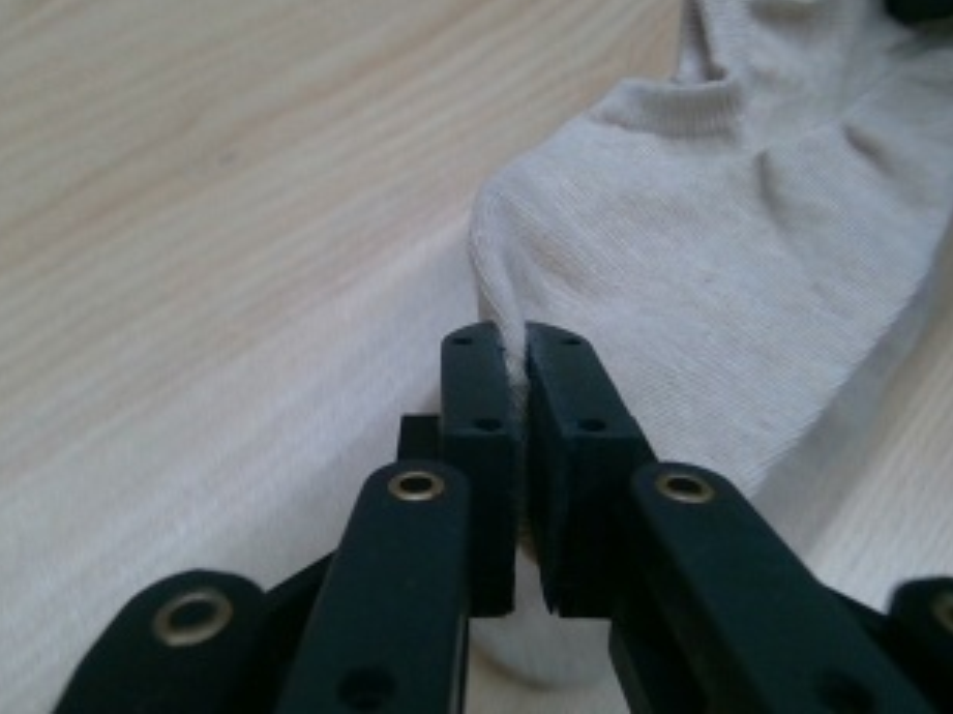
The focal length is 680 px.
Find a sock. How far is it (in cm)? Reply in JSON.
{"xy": [712, 231], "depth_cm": 16.6}
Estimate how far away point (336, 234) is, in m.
0.189
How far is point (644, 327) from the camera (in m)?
0.148
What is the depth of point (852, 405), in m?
0.167
